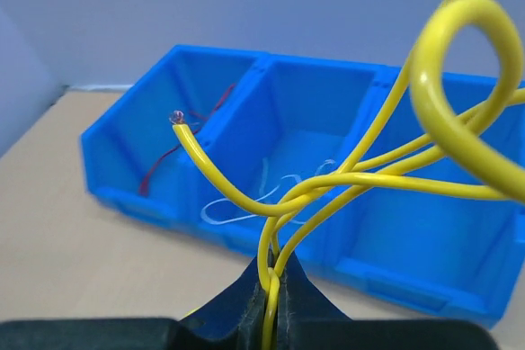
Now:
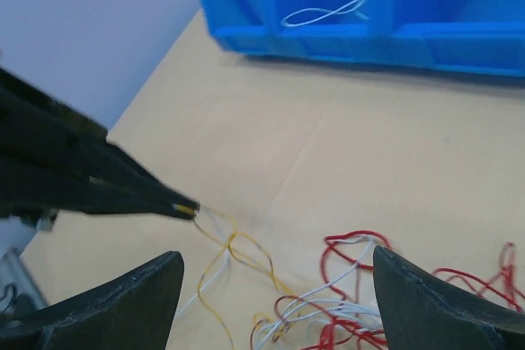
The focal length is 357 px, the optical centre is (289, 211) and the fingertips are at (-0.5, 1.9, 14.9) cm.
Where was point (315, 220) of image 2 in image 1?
out of view
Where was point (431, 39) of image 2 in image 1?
[371, 280]
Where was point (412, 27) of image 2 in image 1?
[351, 263]
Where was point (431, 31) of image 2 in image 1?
[368, 272]
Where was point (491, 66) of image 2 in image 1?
[415, 304]
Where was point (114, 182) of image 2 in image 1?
out of view
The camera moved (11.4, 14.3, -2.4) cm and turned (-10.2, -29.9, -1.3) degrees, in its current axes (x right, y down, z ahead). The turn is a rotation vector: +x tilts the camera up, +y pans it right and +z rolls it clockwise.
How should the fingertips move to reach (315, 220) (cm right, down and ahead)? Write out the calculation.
Same point in image 1: out of view, so can't triangulate
Depth ≈ 31.0 cm
Right of the camera = (x - centre x) × depth / focal length = (315 - 289) × 31.0 / 357 = 2.3 cm
Down from the camera = (y - centre y) × depth / focal length = (220 - 211) × 31.0 / 357 = 0.8 cm
From the fingertips = (right, down, depth) - fingertips = (2.3, 0.8, 31.0) - (-0.5, 1.9, 14.9) = (2.8, -1.1, 16.1) cm
Between the fingers? no
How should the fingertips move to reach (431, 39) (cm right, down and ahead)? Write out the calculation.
Same point in image 1: (371, 280)
Lens distortion: small
With the camera's turn undone = (371, 280) rotated by (10.2, 29.9, 1.3) degrees = (613, 231)
Shift in y = 231 - 39 = 192 px
Pixels from centre = 231 - 211 = 20 px
Depth = (focal length × move down - pixels from centre × move ahead) / shift = (357 × 14.3 - 20 × (-2.4)) / 192 = (5105.1 - (-48)) / 192 = 5153.1 / 192 = 26.8 cm
Right of the camera ≈ 10.9 cm
Down from the camera ≈ -13.2 cm
From the fingertips = (right, down, depth) - fingertips = (10.9, -13.2, 26.8) - (-0.5, 1.9, 14.9) = (11.4, -15.1, 11.9) cm
Between the fingers? no
